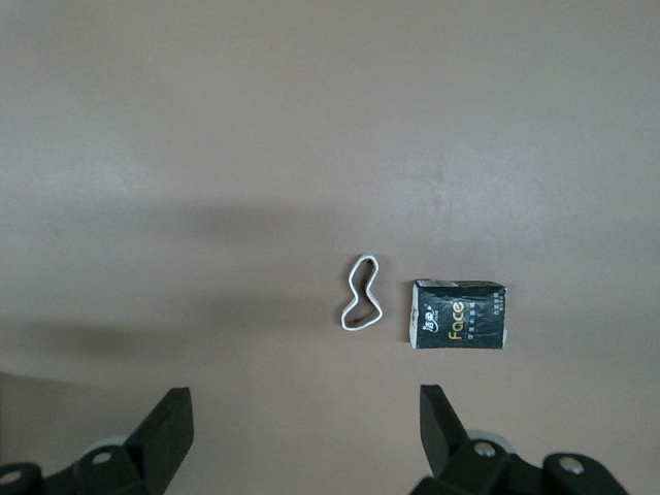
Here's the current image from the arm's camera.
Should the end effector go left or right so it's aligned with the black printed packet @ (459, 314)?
Right
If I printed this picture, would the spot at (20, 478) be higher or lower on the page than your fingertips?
Lower
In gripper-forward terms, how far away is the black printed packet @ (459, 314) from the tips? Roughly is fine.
About 15 cm
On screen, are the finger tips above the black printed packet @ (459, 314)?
No
